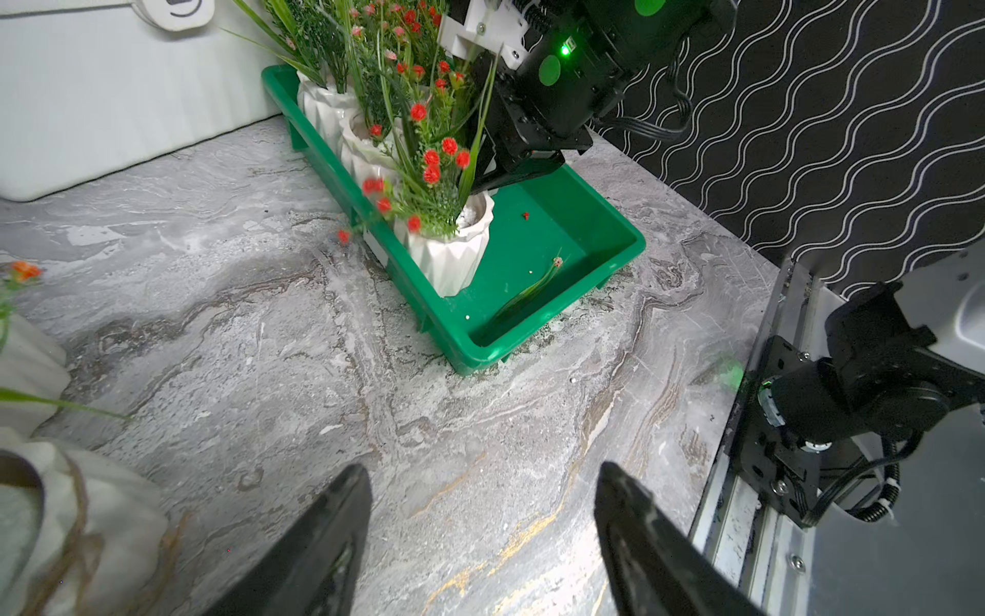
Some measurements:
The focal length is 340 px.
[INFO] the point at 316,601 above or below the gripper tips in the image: Below
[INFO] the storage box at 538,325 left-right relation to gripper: Right
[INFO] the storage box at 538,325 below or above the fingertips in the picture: Above
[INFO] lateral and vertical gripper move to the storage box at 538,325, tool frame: Right: 4.1 cm, down: 5.4 cm
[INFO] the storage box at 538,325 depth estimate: 26.6 cm
